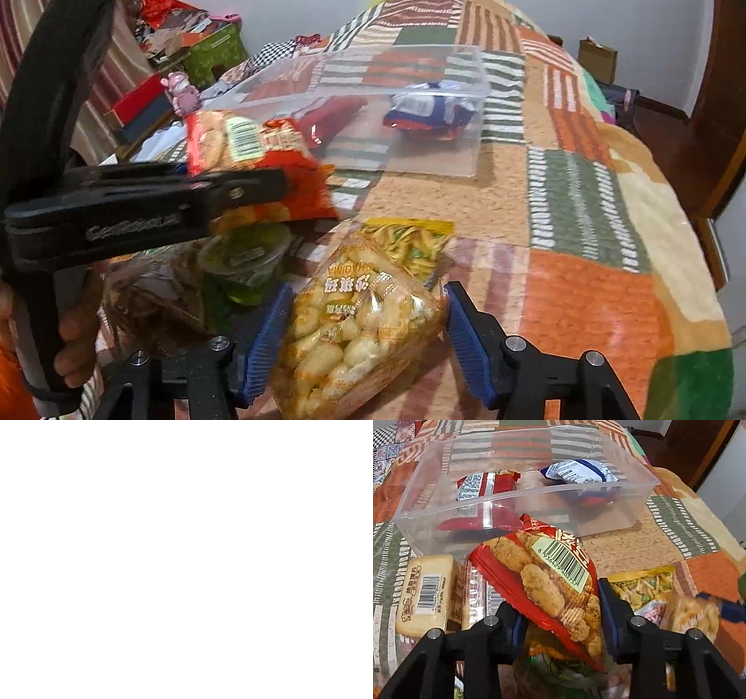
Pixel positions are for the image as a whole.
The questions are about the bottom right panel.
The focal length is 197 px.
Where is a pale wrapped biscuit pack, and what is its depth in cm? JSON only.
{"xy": [424, 594], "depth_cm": 12.0}
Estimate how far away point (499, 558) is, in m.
0.089
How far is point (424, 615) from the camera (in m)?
0.108
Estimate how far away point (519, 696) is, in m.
0.091
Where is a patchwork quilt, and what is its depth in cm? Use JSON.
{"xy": [677, 533], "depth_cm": 24.4}
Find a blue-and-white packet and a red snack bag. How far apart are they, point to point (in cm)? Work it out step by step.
Blue-and-white packet: pixel (581, 472), depth ~ 23.6 cm
Red snack bag: pixel (553, 581), depth ~ 9.2 cm
Difference across the image ~ 10.3 cm
Depth difference = 23.6 - 9.2 = 14.4 cm
Straight-line distance = sqrt(difference across the image**2 + depth difference**2) = sqrt(10.3**2 + 14.4**2) = 17.7 cm
